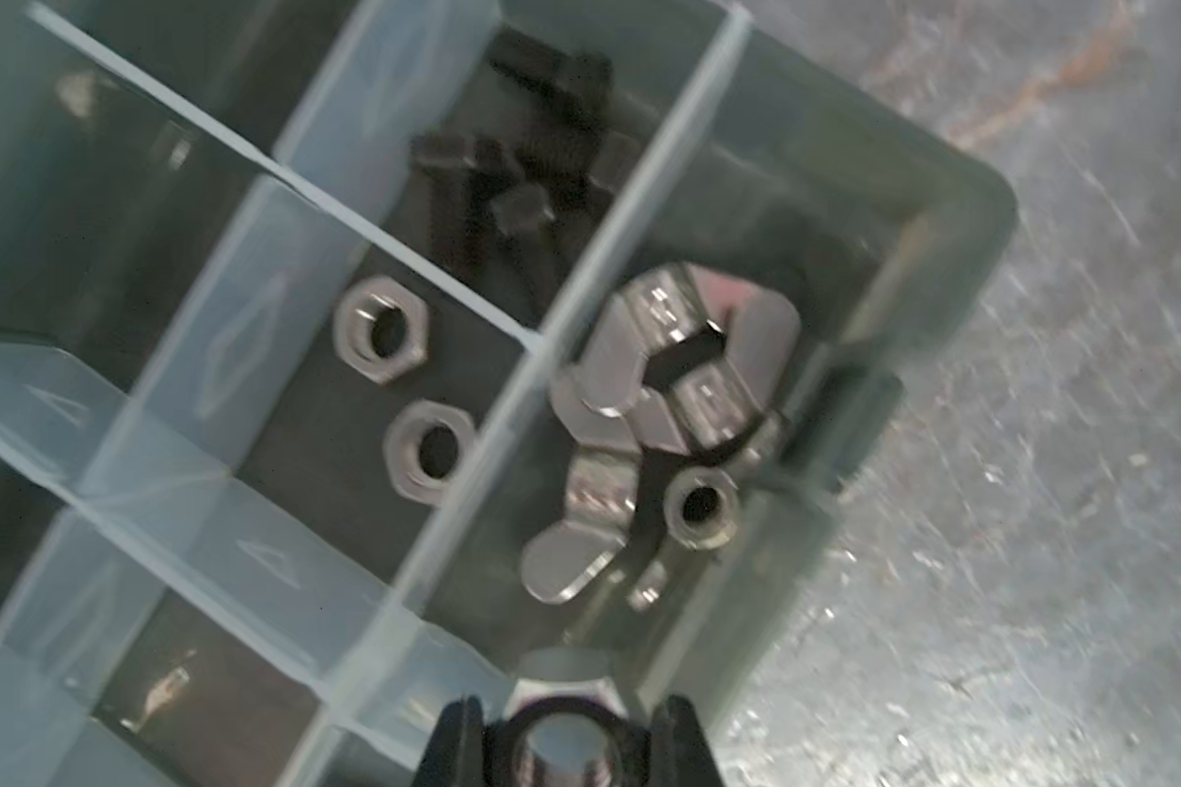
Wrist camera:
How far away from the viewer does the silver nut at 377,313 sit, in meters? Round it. About 0.18 meters.
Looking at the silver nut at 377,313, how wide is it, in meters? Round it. About 0.03 meters.
